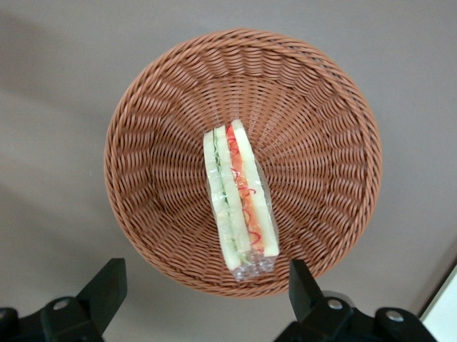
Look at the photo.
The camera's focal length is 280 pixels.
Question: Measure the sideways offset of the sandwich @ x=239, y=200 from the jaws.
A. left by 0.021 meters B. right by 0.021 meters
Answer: B

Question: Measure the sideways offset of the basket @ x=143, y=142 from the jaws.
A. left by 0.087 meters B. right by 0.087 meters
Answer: A

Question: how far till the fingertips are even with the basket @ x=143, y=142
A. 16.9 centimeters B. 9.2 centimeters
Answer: A

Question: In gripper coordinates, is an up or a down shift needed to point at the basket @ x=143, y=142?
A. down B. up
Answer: B

